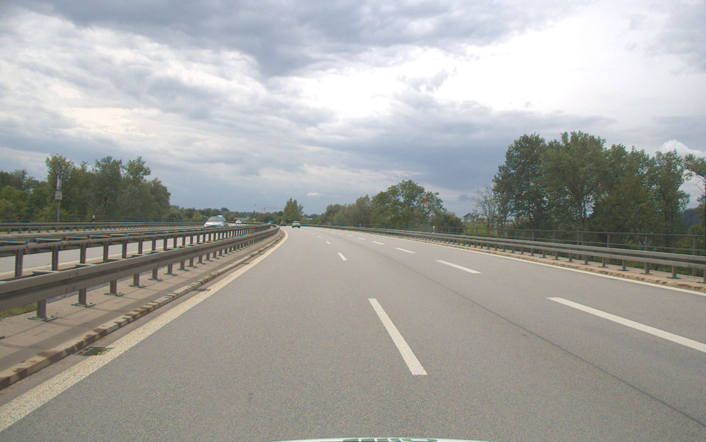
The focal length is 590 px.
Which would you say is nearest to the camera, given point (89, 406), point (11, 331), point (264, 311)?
point (89, 406)

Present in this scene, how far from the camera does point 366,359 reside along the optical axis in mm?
6685

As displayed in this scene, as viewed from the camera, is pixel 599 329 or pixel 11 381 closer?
pixel 11 381

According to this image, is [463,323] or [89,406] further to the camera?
[463,323]

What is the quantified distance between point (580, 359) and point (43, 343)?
613cm

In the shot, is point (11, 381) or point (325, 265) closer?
point (11, 381)

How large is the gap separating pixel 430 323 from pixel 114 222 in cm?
4989

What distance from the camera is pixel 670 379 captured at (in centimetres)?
585

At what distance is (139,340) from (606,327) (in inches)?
260

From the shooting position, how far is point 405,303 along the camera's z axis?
11254 millimetres

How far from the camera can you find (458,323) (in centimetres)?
912

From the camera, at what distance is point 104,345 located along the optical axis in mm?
7341

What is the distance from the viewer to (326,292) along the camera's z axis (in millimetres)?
12896

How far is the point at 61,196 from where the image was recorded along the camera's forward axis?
43866 mm

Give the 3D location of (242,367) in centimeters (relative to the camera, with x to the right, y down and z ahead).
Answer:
(-123, 150, 626)

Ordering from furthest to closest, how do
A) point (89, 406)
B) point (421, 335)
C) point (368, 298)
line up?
1. point (368, 298)
2. point (421, 335)
3. point (89, 406)

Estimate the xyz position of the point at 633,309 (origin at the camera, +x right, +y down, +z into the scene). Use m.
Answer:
(4.95, 1.58, 10.69)

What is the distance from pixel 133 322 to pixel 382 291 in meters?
6.03

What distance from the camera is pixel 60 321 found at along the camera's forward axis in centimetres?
795

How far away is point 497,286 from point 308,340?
789cm

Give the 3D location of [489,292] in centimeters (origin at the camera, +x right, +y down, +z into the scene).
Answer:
(290, 158, 1312)

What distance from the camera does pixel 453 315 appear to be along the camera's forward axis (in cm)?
982

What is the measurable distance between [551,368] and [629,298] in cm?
702
